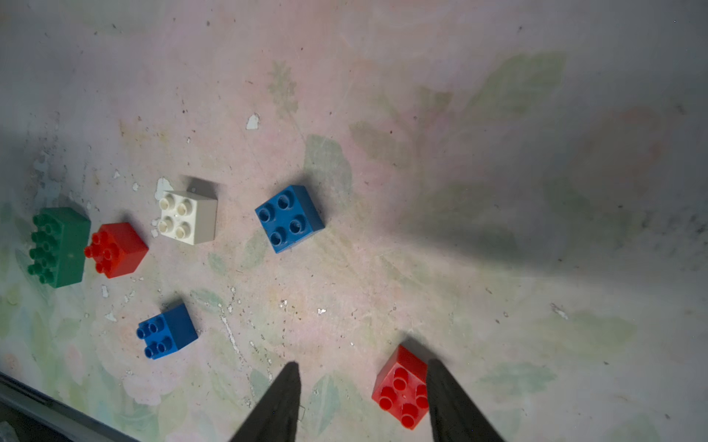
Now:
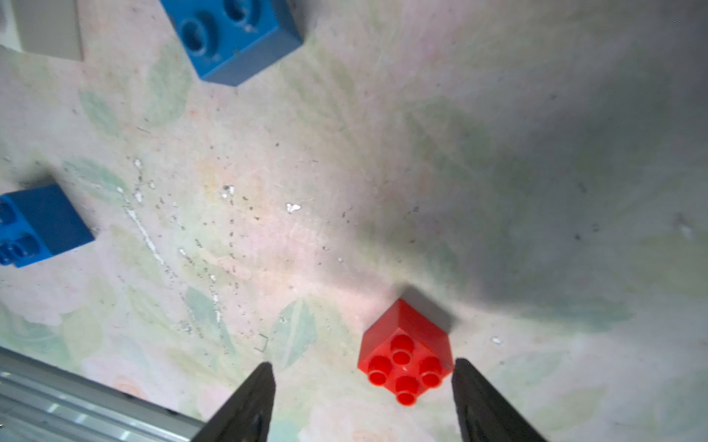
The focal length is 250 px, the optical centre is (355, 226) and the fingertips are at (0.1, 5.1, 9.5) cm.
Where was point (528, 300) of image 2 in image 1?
[480, 367]
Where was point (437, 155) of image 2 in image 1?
[401, 277]
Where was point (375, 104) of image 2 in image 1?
[364, 253]
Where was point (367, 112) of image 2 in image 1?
[359, 257]
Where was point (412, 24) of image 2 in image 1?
[377, 216]
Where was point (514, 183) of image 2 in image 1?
[449, 290]
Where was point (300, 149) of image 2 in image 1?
[325, 277]
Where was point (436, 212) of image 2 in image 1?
[407, 309]
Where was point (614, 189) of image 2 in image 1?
[508, 290]
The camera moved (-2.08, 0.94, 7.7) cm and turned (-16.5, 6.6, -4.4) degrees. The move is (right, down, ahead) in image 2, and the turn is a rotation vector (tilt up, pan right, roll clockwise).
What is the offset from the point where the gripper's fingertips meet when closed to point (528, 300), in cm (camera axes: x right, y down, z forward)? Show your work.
Match in image 1: (480, 367)
Lens distortion: small
Without the rotation = (480, 367) rotated by (16.5, -6.6, 4.4) degrees = (428, 286)
Disparity in x = 428 − 528 = -100 px
Pixels from centre = 428 − 355 = 73 px
Depth = (focal length × move right − pixels from centre × move ahead) / disparity = (250 × (-2.08) − 73 × 7.7) / (-100) = (-520 − 562.1) / (-100) = -1082.1 / (-100) = 10.8 cm
Right of the camera ≈ 7.5 cm
Down from the camera ≈ 3.0 cm
Offset = (right, down, depth) − fingertips = (7.5, 3.0, 10.8) − (0.1, 5.1, 9.5) = (7.4, -2.1, 1.3) cm
Between the fingers? no
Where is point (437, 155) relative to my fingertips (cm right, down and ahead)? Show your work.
Match in image 1: (401, 277)
Lens distortion: small
Without the rotation = (401, 277) rotated by (16.5, -6.6, 4.4) degrees = (370, 206)
Disparity in x = 370 − 437 = -67 px
Pixels from centre = 370 − 355 = 15 px
Depth = (focal length × move right − pixels from centre × move ahead) / disparity = (250 × (-2.08) − 15 × 7.7) / (-67) = (-520 − 115.5) / (-67) = -635.5 / (-67) = 9.5 cm
Right of the camera ≈ 3.1 cm
Down from the camera ≈ -2.5 cm
Offset = (right, down, depth) − fingertips = (3.1, -2.5, 9.5) − (0.1, 5.1, 9.5) = (3.0, -7.6, 0.0) cm
Between the fingers? no
